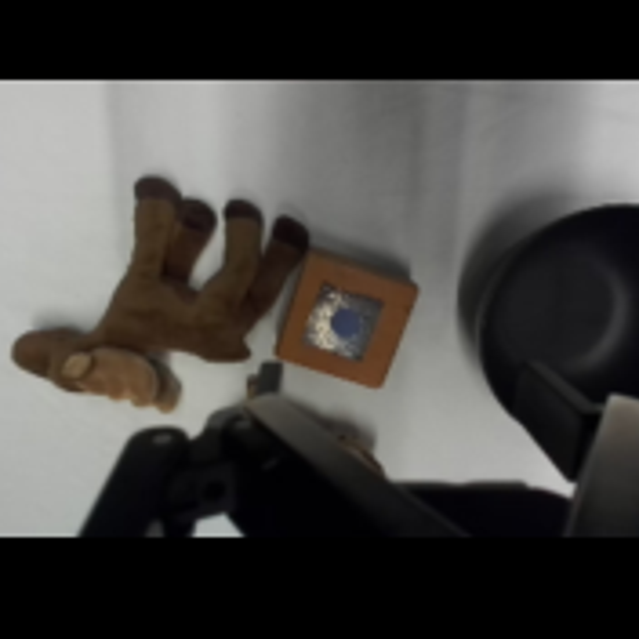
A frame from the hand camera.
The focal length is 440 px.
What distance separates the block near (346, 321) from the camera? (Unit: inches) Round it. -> 14
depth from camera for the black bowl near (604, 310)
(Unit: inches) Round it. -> 15
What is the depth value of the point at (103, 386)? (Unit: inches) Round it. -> 13
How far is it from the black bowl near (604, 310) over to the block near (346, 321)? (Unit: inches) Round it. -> 9
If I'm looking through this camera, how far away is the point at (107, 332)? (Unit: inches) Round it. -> 13
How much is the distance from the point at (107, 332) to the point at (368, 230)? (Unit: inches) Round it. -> 9
